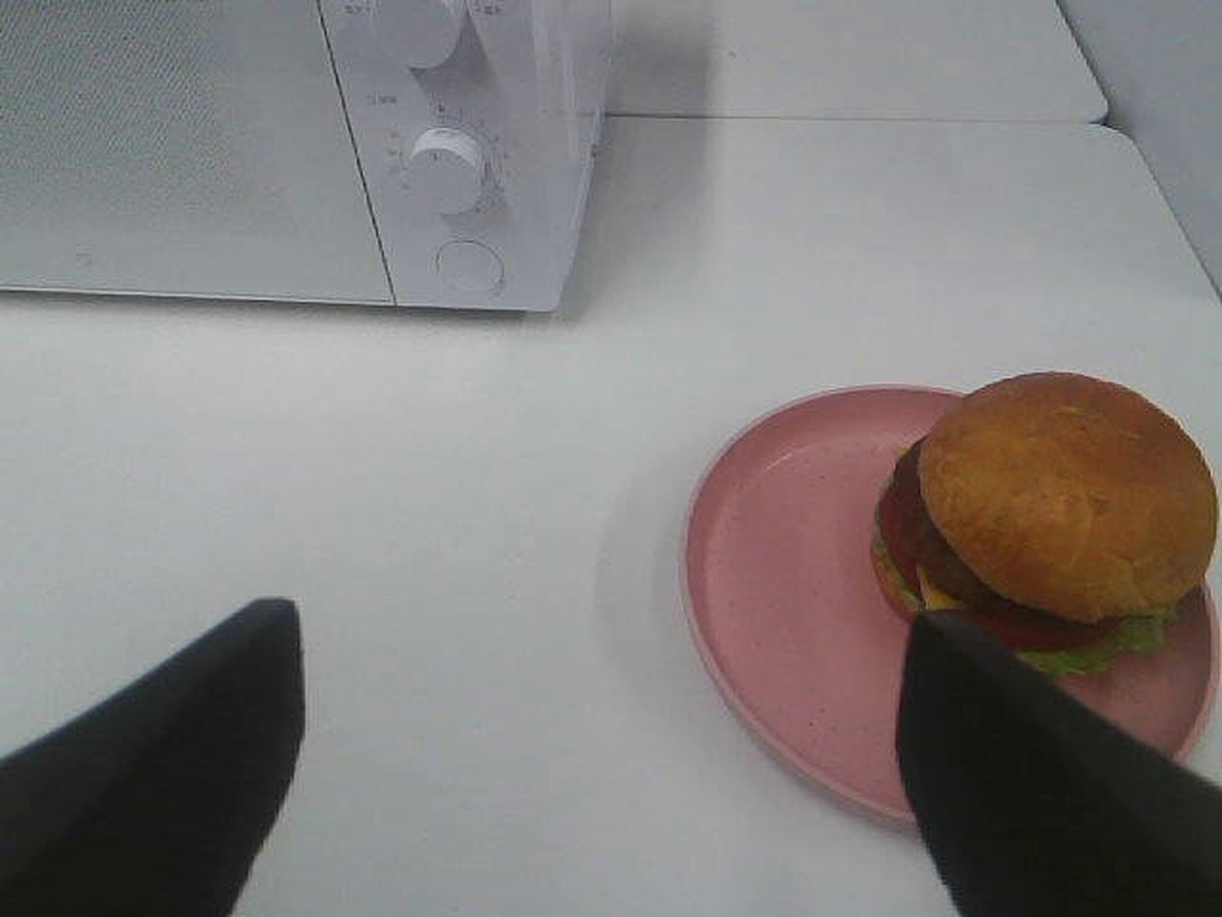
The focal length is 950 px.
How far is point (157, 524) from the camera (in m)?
0.442
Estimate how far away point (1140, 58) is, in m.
0.639
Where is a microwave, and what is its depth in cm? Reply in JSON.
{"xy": [298, 151], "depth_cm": 46.3}
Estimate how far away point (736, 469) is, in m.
0.436
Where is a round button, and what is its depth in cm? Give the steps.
Pixel: (468, 266)
Endpoints: (437, 264), (503, 270)
Span in the image = √((503 - 437)² + (270 - 264)²) = 66 px
Real span ≈ 3.5 cm
Depth = focal length × real span / span in the image = 950 × 3.5 / 66 = 50.4 cm
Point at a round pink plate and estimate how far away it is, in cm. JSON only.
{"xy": [799, 635], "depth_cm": 38.8}
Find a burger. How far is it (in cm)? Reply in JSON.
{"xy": [1051, 516], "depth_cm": 32.9}
